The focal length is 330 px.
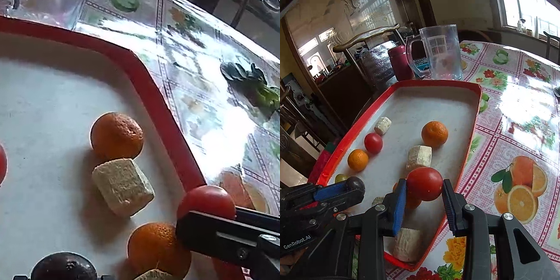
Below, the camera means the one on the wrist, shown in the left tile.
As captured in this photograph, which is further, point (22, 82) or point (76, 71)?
point (76, 71)

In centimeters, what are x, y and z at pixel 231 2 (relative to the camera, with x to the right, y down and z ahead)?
(50.9, -72.6, 156.7)

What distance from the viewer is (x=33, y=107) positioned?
0.233 metres

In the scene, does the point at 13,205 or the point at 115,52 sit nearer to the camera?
the point at 13,205

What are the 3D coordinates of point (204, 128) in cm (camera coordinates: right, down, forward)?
(7.1, -1.4, 35.2)

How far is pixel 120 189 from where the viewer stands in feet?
0.599

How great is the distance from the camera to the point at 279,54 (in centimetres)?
175.1

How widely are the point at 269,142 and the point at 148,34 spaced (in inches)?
8.98

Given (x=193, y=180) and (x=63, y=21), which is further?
(x=63, y=21)

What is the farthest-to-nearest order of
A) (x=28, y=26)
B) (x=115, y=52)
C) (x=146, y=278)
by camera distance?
(x=115, y=52) > (x=28, y=26) > (x=146, y=278)

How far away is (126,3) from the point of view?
1.609ft

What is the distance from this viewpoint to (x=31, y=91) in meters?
0.247

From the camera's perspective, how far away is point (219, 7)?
157.9cm

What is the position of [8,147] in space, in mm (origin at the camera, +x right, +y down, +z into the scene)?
(-82, 3, 193)

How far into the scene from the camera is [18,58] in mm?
274

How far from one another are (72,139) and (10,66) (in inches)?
3.69

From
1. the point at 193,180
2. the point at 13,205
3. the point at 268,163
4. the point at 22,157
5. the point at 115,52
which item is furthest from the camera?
the point at 268,163

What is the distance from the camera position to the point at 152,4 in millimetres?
524

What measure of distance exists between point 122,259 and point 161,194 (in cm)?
6.9

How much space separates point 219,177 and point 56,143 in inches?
6.06

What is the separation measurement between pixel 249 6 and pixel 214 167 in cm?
159.8

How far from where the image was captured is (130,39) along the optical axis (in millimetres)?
440

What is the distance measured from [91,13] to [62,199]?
334 millimetres
